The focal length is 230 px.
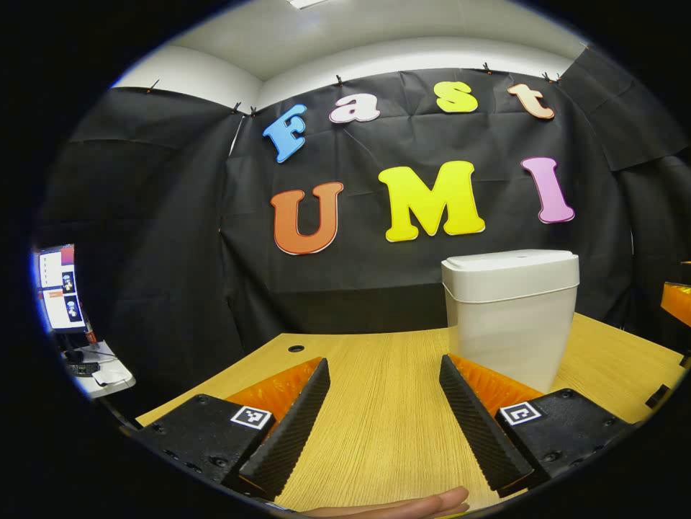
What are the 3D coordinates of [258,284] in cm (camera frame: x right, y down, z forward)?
(-35.9, 11.0, 88.6)

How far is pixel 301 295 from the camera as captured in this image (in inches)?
32.75

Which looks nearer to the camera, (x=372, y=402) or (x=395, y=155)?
(x=372, y=402)

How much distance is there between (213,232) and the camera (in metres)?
0.909

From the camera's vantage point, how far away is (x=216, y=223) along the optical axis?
0.925 m

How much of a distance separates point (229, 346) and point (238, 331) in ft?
0.287

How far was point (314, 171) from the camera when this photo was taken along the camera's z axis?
85.4 cm

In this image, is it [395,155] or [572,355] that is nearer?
[572,355]

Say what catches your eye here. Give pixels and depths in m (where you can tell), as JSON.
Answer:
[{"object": "white garbage bin", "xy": [509, 317]}, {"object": "wooden desk", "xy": [389, 404], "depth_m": 0.341}]

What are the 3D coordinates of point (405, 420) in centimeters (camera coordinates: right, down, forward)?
(8.3, 30.0, 28.1)

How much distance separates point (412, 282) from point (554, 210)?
0.656 meters

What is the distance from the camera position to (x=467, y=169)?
2.337ft

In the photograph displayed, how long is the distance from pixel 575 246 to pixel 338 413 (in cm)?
97.1

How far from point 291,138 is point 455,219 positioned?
80.9 cm

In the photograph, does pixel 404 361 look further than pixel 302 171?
No

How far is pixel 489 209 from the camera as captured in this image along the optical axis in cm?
69.5

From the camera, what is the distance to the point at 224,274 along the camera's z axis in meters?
0.923

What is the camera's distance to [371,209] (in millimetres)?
790
